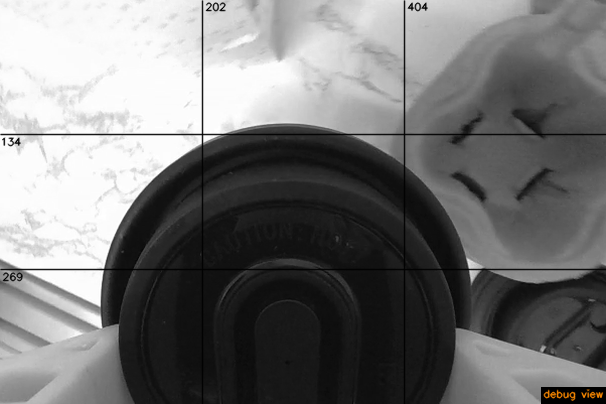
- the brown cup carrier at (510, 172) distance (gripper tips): 17.8 cm
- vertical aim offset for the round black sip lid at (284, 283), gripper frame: 2.3 cm up
